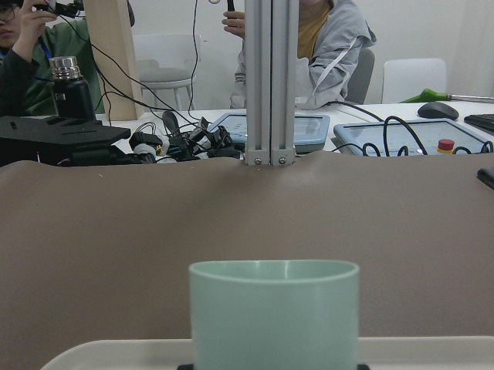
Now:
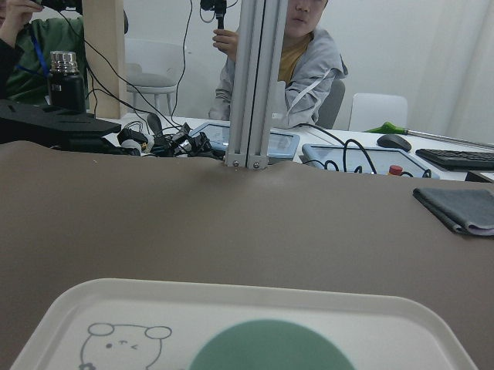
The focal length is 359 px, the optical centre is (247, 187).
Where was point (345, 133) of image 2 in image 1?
[380, 107]
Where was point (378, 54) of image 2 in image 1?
[407, 14]
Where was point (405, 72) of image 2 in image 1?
[439, 31]
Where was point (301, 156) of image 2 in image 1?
[333, 139]
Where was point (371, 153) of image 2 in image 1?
[414, 127]
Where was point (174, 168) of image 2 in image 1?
[188, 174]
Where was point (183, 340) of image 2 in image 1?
out of view
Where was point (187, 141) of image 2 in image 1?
[205, 137]
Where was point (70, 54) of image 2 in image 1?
[70, 58]
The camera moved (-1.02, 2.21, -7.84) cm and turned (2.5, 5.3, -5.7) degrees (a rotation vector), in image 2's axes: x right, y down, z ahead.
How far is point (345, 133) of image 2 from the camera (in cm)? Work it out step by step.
In image 1: (380, 107)
Lens distortion: small
Without the rotation = (380, 107) rotated by (-2.5, -5.3, 5.7) degrees = (349, 137)
Disparity in x = 349 - 345 = 4 px, too small to triangulate
Depth by eye ≈ 124.3 cm
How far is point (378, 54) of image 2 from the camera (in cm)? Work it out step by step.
In image 1: (407, 14)
Lens distortion: small
Without the rotation = (407, 14) rotated by (-2.5, -5.3, 5.7) degrees = (381, 53)
Disparity in x = 381 - 378 = 3 px, too small to triangulate
Depth by eye ≈ 224.4 cm
